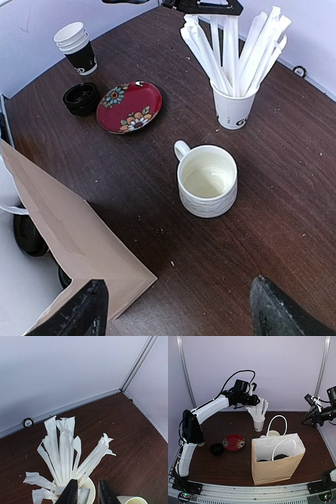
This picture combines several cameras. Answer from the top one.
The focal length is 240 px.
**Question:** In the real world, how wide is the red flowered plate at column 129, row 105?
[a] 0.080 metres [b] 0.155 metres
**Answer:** [b]

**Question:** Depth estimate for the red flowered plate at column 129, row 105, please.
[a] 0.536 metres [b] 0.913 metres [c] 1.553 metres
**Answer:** [a]

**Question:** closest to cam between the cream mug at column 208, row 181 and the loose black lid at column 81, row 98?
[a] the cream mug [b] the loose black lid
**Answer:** [a]

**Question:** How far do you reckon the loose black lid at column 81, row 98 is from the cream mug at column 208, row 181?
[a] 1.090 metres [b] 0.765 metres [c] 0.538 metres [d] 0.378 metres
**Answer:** [d]

